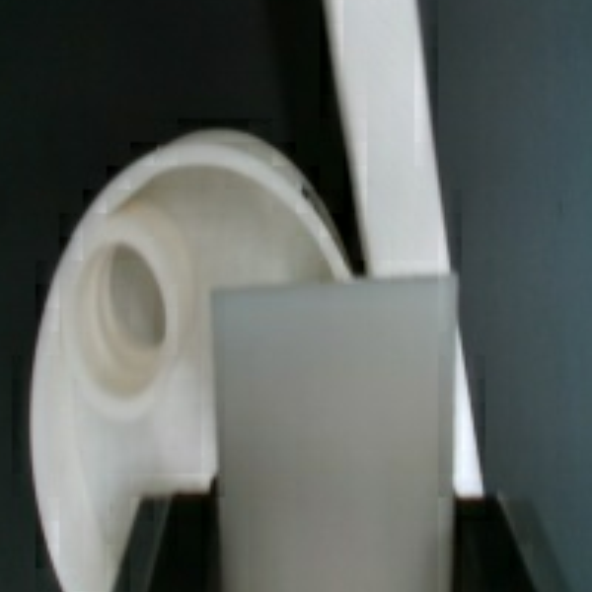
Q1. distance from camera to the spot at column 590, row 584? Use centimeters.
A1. 17.2 centimeters

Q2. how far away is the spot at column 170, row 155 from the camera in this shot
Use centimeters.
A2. 13.0 centimeters

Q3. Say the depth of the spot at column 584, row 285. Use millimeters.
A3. 157 millimeters

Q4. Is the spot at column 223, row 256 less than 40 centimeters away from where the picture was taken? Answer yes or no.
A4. yes

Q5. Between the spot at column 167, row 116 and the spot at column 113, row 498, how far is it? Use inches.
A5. 2.9 inches

